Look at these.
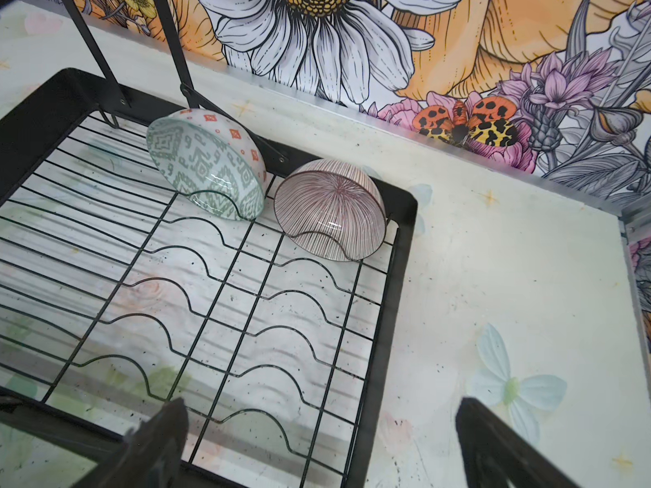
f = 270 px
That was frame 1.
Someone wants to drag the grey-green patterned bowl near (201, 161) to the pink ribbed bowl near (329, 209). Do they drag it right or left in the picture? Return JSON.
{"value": "right"}
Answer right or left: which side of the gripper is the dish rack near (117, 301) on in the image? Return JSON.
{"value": "left"}
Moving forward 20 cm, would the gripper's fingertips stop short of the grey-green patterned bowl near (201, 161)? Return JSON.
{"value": true}
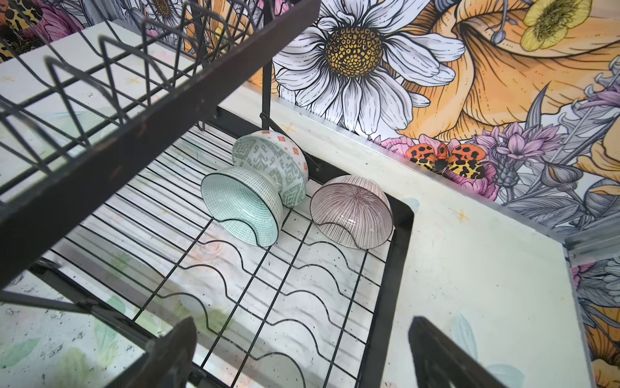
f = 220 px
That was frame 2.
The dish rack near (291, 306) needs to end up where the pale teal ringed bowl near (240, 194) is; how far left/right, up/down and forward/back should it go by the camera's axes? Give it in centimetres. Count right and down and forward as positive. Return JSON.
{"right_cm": -7.3, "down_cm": -13.8, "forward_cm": 1.5}
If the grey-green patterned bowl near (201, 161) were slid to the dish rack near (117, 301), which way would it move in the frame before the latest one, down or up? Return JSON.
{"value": "down"}
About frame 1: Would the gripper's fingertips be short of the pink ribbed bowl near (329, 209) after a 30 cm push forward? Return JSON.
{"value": false}
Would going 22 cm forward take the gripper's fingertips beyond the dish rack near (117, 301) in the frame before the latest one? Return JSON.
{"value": true}
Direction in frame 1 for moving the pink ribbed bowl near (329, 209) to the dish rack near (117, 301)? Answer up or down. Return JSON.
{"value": "down"}
